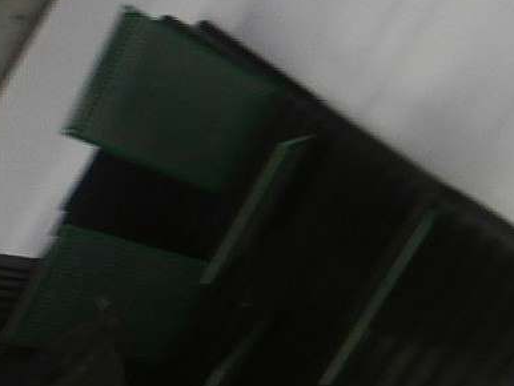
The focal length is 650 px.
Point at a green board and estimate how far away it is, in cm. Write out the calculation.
Location: (165, 103)
Opposite edges: (96, 66), (253, 145)
Size in pixels = sqrt((253 - 96)^2 + (145 - 66)^2) = 176 px
Real size ≈ 8.0 cm
Distance from the camera = focal length * real size / size in pixels = 650 * 8.0 / 176 = 29.5 cm
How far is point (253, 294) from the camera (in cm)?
30.1
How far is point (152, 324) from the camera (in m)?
0.309
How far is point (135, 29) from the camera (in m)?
0.259
